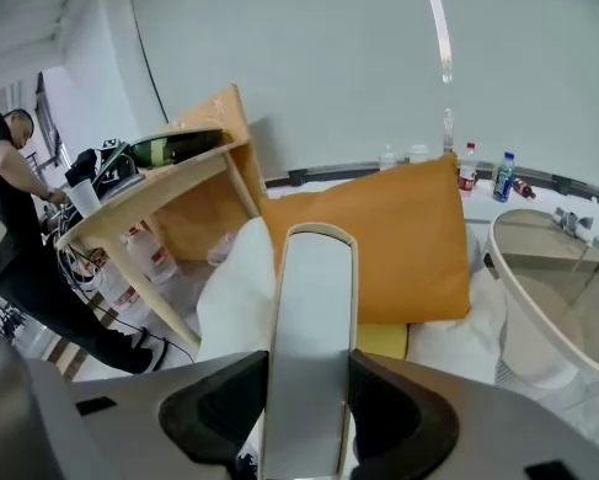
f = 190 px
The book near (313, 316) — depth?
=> About 3.7 inches.
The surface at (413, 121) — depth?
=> About 28.6 inches.
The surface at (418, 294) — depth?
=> About 13.5 inches.
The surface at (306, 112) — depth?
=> About 34.9 inches.
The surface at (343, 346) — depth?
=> About 3.5 inches.
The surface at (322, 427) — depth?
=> About 2.6 inches.
